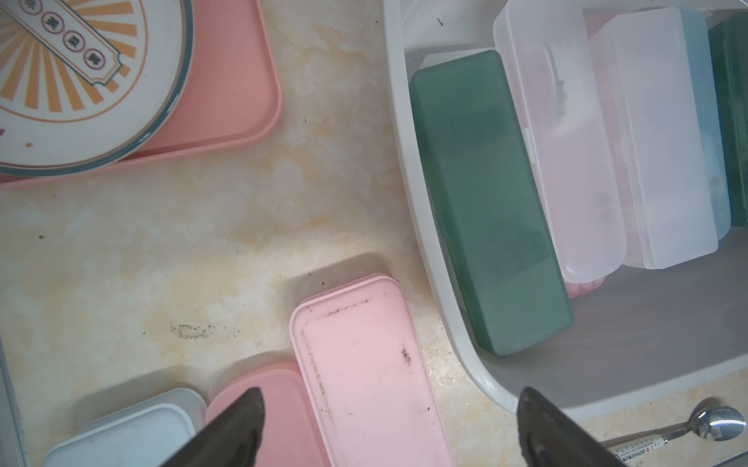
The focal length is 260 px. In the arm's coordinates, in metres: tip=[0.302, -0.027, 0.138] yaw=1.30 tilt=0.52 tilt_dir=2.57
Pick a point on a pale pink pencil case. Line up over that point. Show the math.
Pale pink pencil case: pixel (364, 363)
Going straight down, the gripper lands at: (359, 322)
Offset right in the picture ≈ 0.004 m
Offset up in the picture ≈ -0.029 m
Picture right, in the arm's axes = (cos(yaw), sin(yaw)) = (cos(1.30), sin(1.30)) = (0.267, 0.964)
Picture up, in the arm's axes = (-sin(yaw), cos(yaw)) = (-0.964, 0.267)
Move = offset right × picture right + offset up × picture up = 0.004 × (0.267, 0.964) + (-0.029) × (-0.964, 0.267) = (0.029, -0.004) m
Target = tip + move = (0.302, -0.027) + (0.029, -0.004) = (0.331, -0.031) m
Distance to move = √(0.029² + (-0.004)²) = 0.029 m
Lined up before moving (within 0.02 m)? 0.029 ≥ 0.02, so no
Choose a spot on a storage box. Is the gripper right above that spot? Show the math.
Storage box: pixel (647, 323)
Going straight down, the gripper lands at: (359, 322)
Offset right in the picture ≈ 0.245 m
Offset up in the picture ≈ -0.009 m
Picture right, in the arm's axes = (cos(yaw), sin(yaw)) = (cos(1.30), sin(1.30)) = (0.267, 0.964)
Picture up, in the arm's axes = (-sin(yaw), cos(yaw)) = (-0.964, 0.267)
Move = offset right × picture right + offset up × picture up = 0.245 × (0.267, 0.964) + (-0.009) × (-0.964, 0.267) = (0.074, 0.234) m
Target = tip + move = (0.302, -0.027) + (0.074, 0.234) = (0.376, 0.207) m
Distance to move = √(0.074² + 0.234²) = 0.245 m
Lined up (within 0.02 m)? 0.245 ≥ 0.02, so no
